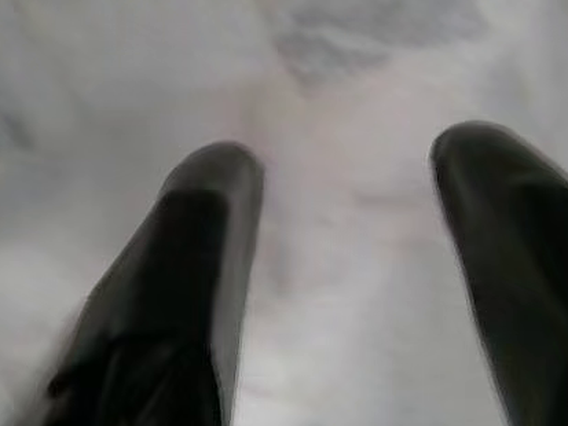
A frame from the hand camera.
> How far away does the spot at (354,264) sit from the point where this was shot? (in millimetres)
approximately 665 millimetres
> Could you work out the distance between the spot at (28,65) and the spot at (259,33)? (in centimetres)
approximately 26.5 centimetres
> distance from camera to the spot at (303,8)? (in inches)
approximately 25.2 inches
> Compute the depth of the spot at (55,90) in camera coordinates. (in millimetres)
approximately 620 millimetres
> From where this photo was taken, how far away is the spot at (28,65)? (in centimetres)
approximately 61.6 centimetres
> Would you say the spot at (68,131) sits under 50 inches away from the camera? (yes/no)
yes
